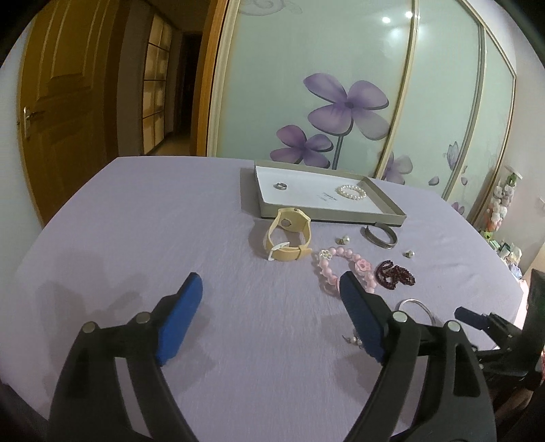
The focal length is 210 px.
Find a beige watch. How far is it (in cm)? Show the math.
Location: (292, 220)
Endpoints: (267, 235), (310, 233)
Apparent span = √((310 - 267)² + (235 - 233)²) = 43 px
Real span ≈ 6.0 cm
Depth = focal length × real span / apparent span = 210 × 6.0 / 43 = 29.3 cm
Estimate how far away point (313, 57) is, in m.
0.621
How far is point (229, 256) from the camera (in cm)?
24.5
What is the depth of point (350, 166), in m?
0.940
